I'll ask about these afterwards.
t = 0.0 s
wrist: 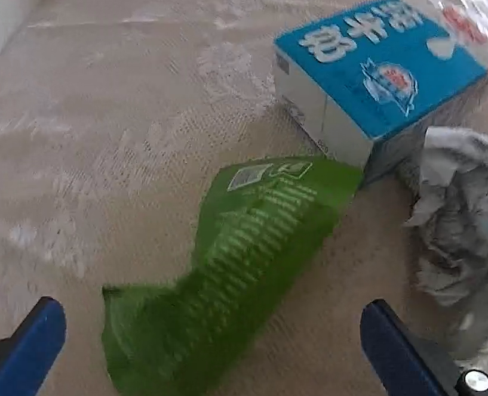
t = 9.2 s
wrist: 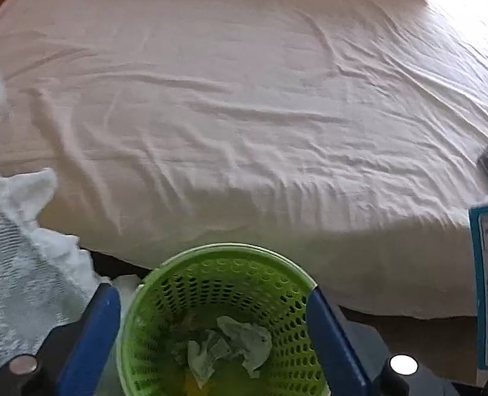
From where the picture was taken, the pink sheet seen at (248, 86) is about 0.637 meters away.
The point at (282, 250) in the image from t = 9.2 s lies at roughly 0.533 meters from the camera.
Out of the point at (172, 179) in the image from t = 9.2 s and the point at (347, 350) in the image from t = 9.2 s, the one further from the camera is the point at (172, 179) in the image from t = 9.2 s.
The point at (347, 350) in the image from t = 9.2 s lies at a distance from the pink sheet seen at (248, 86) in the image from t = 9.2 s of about 0.598 meters.
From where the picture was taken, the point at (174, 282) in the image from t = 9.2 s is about 0.483 meters away.
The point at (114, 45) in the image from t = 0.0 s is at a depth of 0.216 meters.
